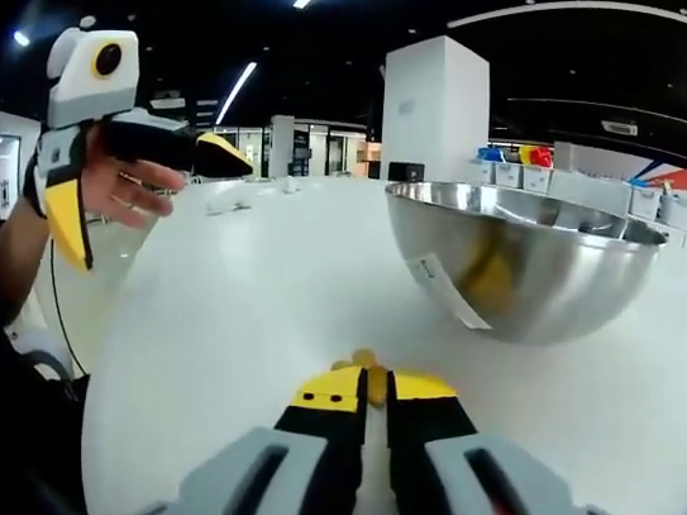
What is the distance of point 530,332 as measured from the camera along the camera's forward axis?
9.5 centimetres

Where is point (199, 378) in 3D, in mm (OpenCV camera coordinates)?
(-82, 68, 122)

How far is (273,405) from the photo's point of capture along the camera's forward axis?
113 millimetres

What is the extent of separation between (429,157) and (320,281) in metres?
2.922

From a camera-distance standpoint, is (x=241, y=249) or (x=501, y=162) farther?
(x=501, y=162)

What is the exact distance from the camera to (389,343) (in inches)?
6.35

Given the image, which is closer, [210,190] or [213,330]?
[213,330]

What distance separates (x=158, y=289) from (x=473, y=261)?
0.857 ft

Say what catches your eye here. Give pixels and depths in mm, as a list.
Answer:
- white square pillar (434, 106): 2539 mm

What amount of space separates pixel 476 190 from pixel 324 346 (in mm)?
184

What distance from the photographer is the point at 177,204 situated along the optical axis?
2.312 feet

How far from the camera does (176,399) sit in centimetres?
10.5

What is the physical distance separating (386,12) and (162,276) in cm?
338.5

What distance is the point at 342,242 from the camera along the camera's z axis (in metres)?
0.364

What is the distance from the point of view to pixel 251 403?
113 millimetres

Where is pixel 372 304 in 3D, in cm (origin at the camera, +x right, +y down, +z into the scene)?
(2.3, 3.7, 20.8)

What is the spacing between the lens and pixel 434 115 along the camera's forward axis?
256.2 cm

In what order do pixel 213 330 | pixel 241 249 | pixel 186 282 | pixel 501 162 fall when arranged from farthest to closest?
1. pixel 501 162
2. pixel 241 249
3. pixel 186 282
4. pixel 213 330
